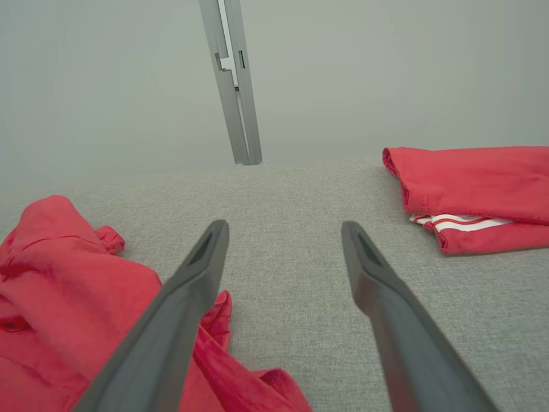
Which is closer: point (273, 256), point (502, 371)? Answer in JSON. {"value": "point (502, 371)"}
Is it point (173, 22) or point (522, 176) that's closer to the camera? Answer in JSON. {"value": "point (522, 176)"}
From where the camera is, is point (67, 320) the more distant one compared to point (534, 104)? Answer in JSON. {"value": false}
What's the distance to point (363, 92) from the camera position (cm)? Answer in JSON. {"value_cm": 64.2}
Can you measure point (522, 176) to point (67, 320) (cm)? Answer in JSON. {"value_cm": 40.7}
